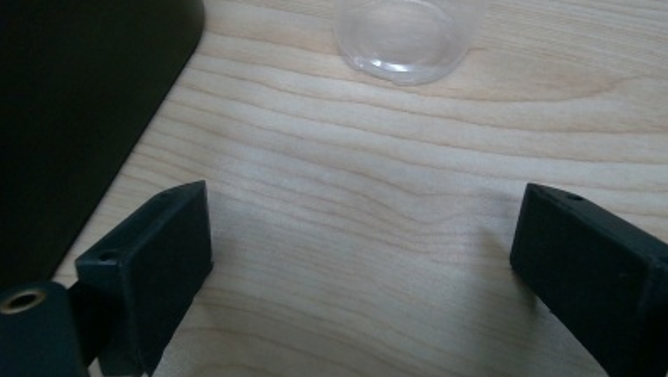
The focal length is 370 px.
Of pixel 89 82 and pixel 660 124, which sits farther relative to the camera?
pixel 660 124

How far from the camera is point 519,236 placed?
0.088 m

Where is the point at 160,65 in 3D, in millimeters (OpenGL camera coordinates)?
(-56, 40, -118)

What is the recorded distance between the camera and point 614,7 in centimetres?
14.8

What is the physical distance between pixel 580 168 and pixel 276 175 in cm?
9.3

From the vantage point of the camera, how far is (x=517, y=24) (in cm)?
14.4

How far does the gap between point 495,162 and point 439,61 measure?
0.042 metres

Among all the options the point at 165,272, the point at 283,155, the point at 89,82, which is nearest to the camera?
the point at 165,272

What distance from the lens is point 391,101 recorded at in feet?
0.412

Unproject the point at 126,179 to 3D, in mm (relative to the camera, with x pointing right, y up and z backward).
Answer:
(-63, 3, -110)

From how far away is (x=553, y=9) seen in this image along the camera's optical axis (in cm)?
14.8

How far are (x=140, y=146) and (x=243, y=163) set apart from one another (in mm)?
34

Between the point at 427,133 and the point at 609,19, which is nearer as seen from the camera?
the point at 427,133

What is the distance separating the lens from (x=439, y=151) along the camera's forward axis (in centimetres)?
11.6

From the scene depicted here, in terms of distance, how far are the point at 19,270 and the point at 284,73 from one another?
0.311 ft

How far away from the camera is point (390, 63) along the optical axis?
0.131 metres

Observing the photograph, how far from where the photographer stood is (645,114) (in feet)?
0.408
